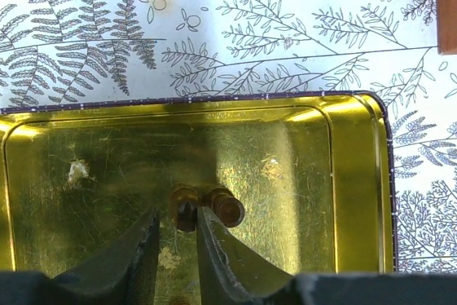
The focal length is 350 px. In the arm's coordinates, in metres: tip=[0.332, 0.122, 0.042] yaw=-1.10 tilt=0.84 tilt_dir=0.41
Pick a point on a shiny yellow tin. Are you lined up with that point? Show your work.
Shiny yellow tin: at (63, 171)
Spot straight below the gripper: (178, 215)
Error right in the image ≈ -0.057 m
Error up in the image ≈ 0.017 m
Image right, in the arm's axes = (cos(yaw), sin(yaw)) = (cos(-1.10), sin(-1.10)) = (0.454, -0.891)
Image up, in the arm's axes = (-sin(yaw), cos(yaw)) = (0.891, 0.454)
Move = error right × image right + error up × image up = -0.057 × (0.454, -0.891) + 0.017 × (0.891, 0.454) = (-0.011, 0.059) m
Target = tip + move = (0.332, 0.122) + (-0.011, 0.059) = (0.321, 0.181) m
Length of the move = √((-0.011)² + 0.059²) = 0.060 m
Lined up (within 0.02 m)? 0.060 ≥ 0.02, so no
